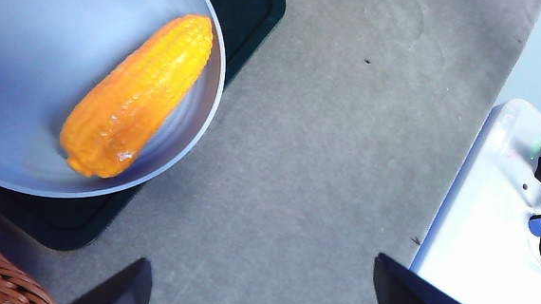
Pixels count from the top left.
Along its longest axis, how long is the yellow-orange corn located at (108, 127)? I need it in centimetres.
13.2 centimeters.

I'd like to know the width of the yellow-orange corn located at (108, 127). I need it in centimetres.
4.5 centimeters.

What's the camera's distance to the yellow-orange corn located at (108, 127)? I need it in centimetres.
26.8 centimeters.

